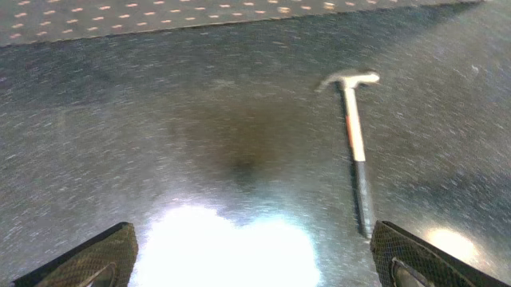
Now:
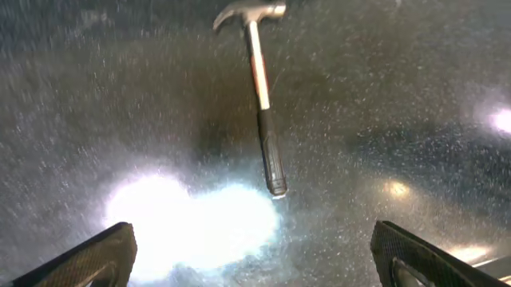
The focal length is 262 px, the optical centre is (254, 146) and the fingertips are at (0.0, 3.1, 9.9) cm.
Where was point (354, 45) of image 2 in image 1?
[436, 106]
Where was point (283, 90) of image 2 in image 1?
[373, 144]
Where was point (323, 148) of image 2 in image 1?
[410, 198]
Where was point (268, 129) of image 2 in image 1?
[361, 178]
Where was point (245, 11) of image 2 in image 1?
[343, 79]
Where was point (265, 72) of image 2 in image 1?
[360, 129]
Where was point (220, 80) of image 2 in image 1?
[319, 135]
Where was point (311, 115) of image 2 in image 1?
[398, 167]
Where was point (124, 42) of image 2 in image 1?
[242, 102]
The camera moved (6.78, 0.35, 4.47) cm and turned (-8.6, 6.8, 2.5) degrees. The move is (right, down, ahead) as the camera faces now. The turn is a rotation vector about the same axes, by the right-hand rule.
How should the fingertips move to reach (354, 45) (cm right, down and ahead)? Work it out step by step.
In image 1: (436, 106)
Lens distortion: small
With the camera's turn undone = (436, 106) rotated by (8.6, -6.8, -2.5) degrees = (396, 62)
Parallax in x = 396 - 354 = 42 px
Pixels from centre = 396 - 254 = 142 px
Depth = (focal length * move right - pixels from centre * move ahead) / parallax = (262 * 6.78 - 142 * 4.47) / 42 = (1776.36 - 634.74) / 42 = 1141.62 / 42 = 27.2 cm
Right of the camera = (x - centre x) * depth / focal length = (354 - 254) * 27.2 / 262 = 10.4 cm
Down from the camera = (y - centre y) * depth / focal length = (45 - 146) * 27.2 / 262 = -10.5 cm
Offset = (right, down, depth) - fingertips = (10.4, -10.5, 27.2) - (0.0, 3.1, 9.9) = (10.4, -13.6, 17.3) cm
Between the fingers? no
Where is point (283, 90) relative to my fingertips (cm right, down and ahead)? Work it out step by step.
In image 1: (373, 144)
Lens distortion: small
With the camera's turn undone = (373, 144) rotated by (8.6, -6.8, -2.5) degrees = (338, 101)
Parallax in x = 338 - 283 = 55 px
Pixels from centre = 338 - 254 = 84 px
Depth = (focal length * move right - pixels from centre * move ahead) / parallax = (262 * 6.78 - 84 * 4.47) / 55 = (1776.36 - 375.48) / 55 = 1400.88 / 55 = 25.5 cm
Right of the camera = (x - centre x) * depth / focal length = (283 - 254) * 25.5 / 262 = 2.8 cm
Down from the camera = (y - centre y) * depth / focal length = (90 - 146) * 25.5 / 262 = -5.5 cm
Offset = (right, down, depth) - fingertips = (2.8, -5.5, 25.5) - (0.0, 3.1, 9.9) = (2.8, -8.6, 15.6) cm
Between the fingers? no
